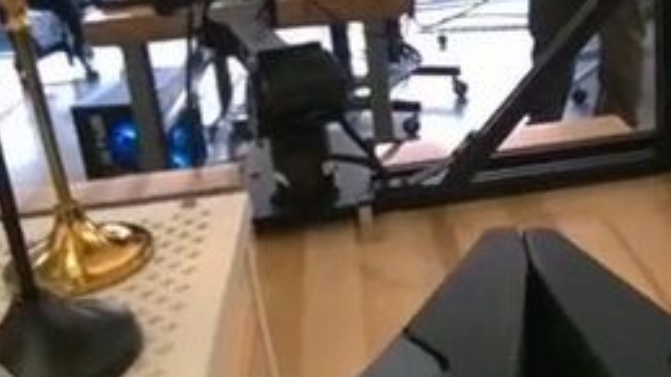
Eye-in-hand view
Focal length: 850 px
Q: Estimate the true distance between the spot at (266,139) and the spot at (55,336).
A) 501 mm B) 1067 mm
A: A
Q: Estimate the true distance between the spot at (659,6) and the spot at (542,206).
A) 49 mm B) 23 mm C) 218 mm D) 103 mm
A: C
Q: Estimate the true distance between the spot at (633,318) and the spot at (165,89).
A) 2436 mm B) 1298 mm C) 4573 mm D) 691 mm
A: A
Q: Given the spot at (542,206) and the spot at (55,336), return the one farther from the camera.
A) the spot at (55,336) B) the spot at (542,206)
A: B
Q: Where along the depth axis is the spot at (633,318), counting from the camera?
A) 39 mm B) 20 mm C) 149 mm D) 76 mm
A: D
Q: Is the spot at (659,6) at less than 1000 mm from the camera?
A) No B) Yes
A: B
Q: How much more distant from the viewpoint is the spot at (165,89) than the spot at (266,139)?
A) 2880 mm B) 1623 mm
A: B
